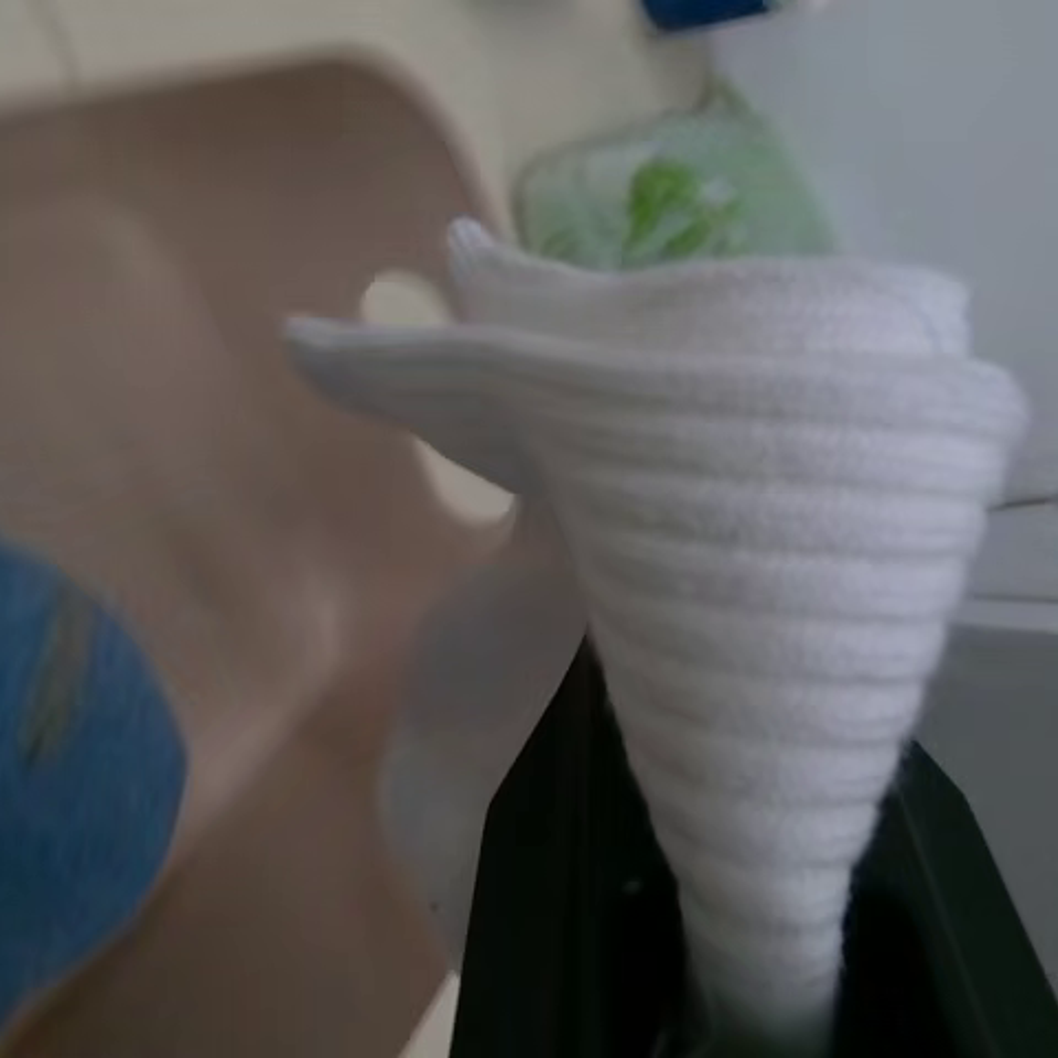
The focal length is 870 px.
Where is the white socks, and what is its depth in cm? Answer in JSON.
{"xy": [732, 574], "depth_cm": 5.4}
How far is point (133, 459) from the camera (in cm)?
21.5
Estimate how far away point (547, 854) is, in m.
0.057
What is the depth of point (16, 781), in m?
0.139
